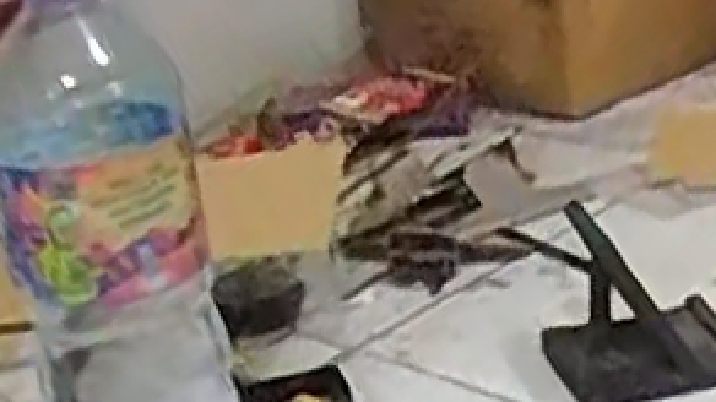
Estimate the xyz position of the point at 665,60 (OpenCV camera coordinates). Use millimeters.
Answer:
(311, -144, 1410)

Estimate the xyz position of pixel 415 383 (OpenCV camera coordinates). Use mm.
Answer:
(36, 114, 878)

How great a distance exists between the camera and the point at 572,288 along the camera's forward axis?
38.62 inches

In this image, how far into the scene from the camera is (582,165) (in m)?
1.192

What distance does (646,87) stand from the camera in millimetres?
1406

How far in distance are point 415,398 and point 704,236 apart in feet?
0.926

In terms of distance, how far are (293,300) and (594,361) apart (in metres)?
0.239

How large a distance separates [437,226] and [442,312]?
0.401ft

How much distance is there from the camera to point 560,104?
4.447 ft

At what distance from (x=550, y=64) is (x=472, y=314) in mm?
449

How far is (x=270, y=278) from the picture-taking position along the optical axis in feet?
3.175

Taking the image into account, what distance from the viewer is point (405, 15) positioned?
4.475 ft

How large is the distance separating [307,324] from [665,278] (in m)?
0.247

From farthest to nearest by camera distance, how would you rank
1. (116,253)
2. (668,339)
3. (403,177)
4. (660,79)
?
(660,79) > (403,177) > (668,339) > (116,253)

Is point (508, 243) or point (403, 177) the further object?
point (403, 177)

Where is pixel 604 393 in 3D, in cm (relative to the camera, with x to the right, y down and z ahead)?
(14.4, 11.3, 81.4)

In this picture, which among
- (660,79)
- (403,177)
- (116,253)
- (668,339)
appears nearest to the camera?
(116,253)

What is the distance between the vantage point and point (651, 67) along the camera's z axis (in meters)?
1.413

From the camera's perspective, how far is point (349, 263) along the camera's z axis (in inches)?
40.97

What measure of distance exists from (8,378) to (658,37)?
0.733 metres

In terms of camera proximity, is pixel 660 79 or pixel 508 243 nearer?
pixel 508 243

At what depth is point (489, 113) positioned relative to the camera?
1.322 m

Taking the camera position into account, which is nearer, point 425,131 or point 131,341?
point 131,341
